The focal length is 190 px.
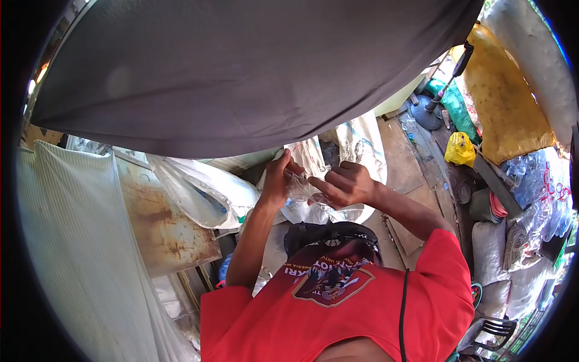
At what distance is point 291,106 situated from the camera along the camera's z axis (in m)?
0.714

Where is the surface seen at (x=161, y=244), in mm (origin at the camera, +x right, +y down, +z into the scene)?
(-745, 401, 711)

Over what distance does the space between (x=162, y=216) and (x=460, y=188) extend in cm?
232.4

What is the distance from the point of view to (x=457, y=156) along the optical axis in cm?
127.2

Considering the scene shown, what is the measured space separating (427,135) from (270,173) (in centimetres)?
172.9

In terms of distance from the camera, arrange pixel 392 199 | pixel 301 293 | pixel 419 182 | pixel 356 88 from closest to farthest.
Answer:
pixel 301 293 < pixel 392 199 < pixel 356 88 < pixel 419 182

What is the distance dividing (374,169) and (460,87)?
4.519 feet

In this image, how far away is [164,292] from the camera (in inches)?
26.99

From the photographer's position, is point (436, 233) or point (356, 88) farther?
point (356, 88)

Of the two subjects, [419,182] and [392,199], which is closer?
[392,199]

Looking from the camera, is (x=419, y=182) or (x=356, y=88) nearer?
(x=356, y=88)

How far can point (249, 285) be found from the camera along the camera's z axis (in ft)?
1.259

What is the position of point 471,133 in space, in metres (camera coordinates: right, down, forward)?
(1.664, -0.350, 1.211)

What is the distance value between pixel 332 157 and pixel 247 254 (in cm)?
106.2

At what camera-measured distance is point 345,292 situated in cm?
24.9

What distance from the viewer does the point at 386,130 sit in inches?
58.66

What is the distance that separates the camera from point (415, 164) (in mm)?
1405

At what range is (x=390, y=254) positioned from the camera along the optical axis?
1.327m

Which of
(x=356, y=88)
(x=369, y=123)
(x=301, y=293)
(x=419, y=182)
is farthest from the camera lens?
(x=419, y=182)

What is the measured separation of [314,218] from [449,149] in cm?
140.1

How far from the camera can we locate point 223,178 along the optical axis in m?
1.017

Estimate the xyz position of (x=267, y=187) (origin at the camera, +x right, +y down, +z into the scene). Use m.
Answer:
(-0.068, 0.038, 0.361)

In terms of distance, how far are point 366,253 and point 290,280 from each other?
0.704 feet
